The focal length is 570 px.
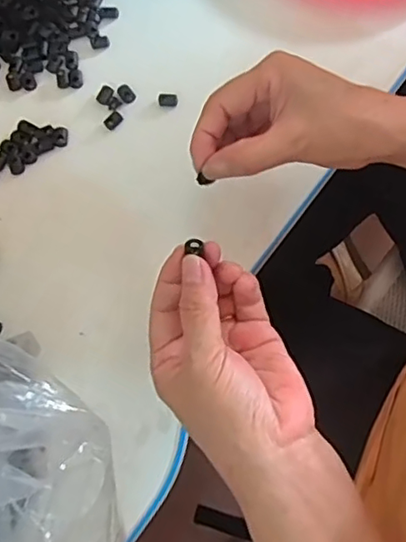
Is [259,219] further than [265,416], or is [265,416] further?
[259,219]

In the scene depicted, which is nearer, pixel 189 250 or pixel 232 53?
pixel 189 250

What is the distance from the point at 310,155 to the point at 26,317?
24.3 centimetres

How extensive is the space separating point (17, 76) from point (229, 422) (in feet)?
1.132

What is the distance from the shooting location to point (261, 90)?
313 millimetres

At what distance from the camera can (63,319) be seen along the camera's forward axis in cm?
43.6

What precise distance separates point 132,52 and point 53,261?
18.5cm

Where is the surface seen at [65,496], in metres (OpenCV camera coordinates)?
(-0.066, 0.108, 0.323)

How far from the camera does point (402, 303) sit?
584 mm

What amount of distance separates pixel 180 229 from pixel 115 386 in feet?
0.384

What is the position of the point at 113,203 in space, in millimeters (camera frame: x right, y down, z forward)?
(-68, -55, 452)

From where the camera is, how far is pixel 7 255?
45.3 cm

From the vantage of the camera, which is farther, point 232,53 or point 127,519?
point 232,53

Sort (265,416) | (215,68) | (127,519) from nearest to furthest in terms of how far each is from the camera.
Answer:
1. (265,416)
2. (127,519)
3. (215,68)

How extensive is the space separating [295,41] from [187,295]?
256 mm

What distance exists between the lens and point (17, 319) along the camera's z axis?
0.440 m

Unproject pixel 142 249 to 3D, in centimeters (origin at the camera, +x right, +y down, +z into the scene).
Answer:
(-4.4, -1.9, 44.2)

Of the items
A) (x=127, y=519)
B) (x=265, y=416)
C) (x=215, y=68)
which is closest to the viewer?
(x=265, y=416)

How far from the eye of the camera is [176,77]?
46.2 centimetres

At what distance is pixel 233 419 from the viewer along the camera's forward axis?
0.306m

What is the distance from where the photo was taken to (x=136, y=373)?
1.403ft

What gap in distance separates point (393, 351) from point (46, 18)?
42.9 cm

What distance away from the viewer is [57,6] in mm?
486
